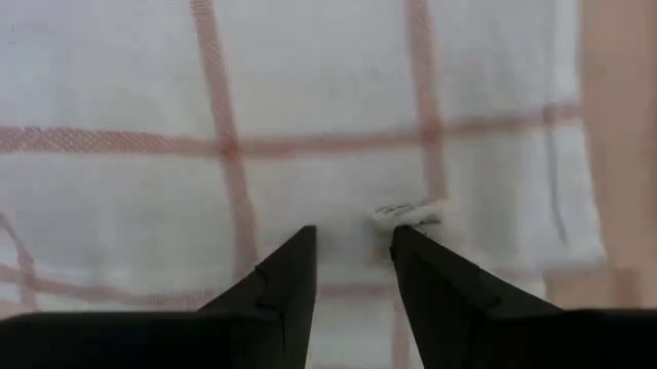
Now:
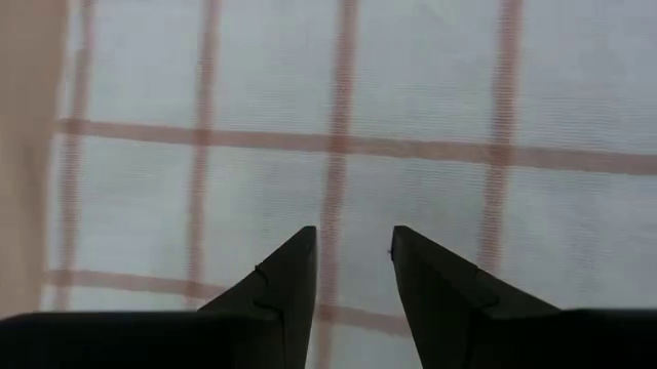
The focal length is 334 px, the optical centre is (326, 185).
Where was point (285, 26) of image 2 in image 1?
out of view
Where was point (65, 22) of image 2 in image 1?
out of view
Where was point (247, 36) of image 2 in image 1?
out of view
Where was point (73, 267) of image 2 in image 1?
out of view
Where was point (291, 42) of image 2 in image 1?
out of view
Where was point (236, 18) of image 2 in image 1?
out of view
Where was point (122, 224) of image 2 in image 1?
out of view
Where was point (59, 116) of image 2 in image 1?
out of view
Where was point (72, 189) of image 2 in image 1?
out of view
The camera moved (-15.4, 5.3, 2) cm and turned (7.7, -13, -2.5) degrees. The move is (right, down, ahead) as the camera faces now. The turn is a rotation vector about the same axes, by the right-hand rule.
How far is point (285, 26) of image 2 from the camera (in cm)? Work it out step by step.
Same point in image 1: out of view, so can't triangulate
Estimated depth ≈ 13.4 cm
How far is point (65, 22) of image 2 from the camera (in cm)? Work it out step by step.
Same point in image 1: out of view, so can't triangulate
Estimated depth ≈ 15.9 cm
